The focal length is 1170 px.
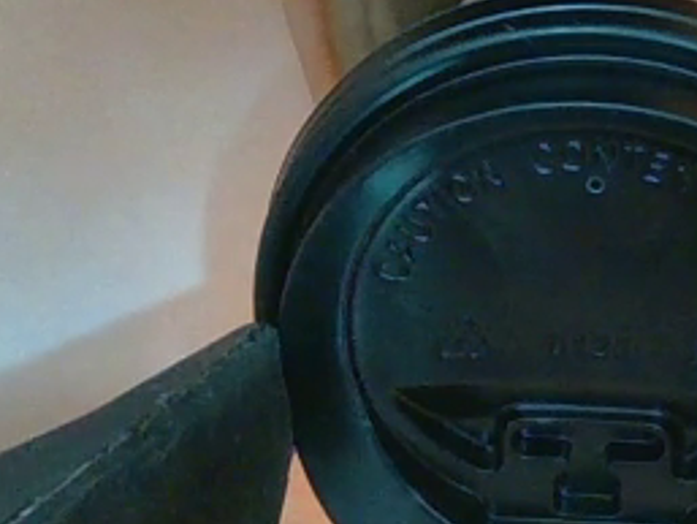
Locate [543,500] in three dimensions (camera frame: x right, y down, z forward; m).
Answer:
(0.025, 0.031, 0.150)

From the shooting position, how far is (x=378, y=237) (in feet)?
0.454

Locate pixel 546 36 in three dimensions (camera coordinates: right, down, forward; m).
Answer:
(0.022, -0.025, 0.127)

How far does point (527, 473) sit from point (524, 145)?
45 millimetres

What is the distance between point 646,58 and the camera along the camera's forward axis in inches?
4.88

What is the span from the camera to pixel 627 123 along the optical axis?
0.123 m

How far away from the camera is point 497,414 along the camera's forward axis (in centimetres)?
14.6

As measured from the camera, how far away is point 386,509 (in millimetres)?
156

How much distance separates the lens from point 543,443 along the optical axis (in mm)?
146

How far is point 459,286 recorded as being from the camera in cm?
13.9

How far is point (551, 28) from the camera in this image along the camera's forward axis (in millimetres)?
127

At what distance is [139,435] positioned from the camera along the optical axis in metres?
0.114

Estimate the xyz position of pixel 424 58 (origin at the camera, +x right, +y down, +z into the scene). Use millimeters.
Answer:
(9, -23, 131)
